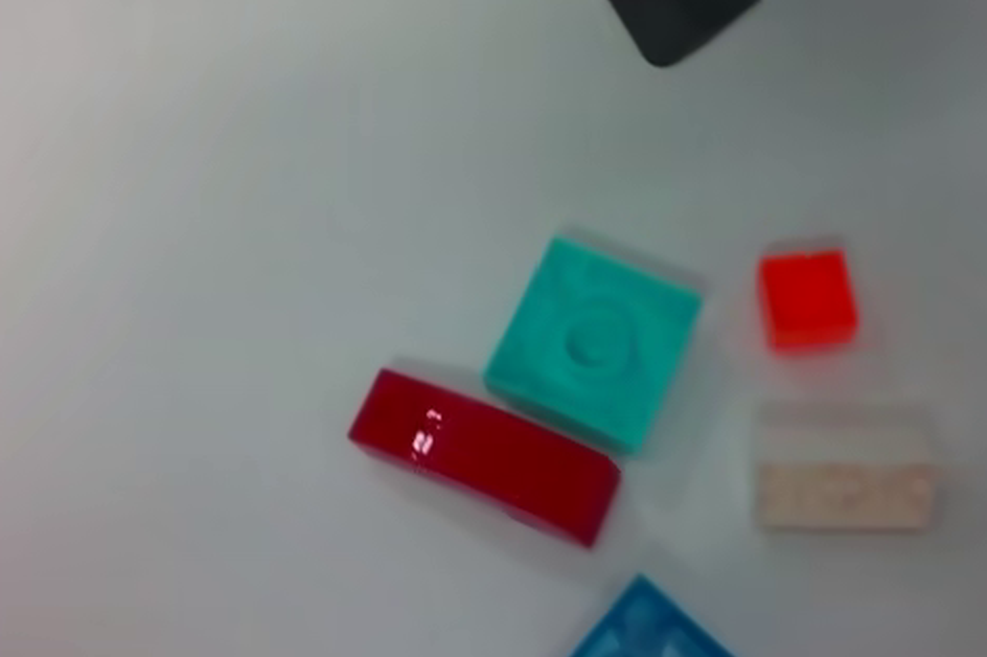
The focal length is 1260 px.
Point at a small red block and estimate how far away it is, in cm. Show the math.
Pixel: (559, 484)
Opposite edges: (367, 401), (606, 506)
Size in the image = √((606 - 367)² + (506 - 401)²) = 261 px
Real size ≈ 4.8 cm
Depth = focal length · real size / size in the image = 1260 · 4.8 / 261 = 23.2 cm
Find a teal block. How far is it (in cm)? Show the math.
Pixel: (586, 358)
Opposite edges: (557, 423), (628, 265)
Size in the image = √((628 - 557)² + (423 - 265)²) = 173 px
Real size ≈ 3.4 cm
Depth = focal length · real size / size in the image = 1260 · 3.4 / 173 = 24.8 cm
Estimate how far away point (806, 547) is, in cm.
23.1
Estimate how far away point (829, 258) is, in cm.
23.9
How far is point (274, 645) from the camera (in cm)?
22.9
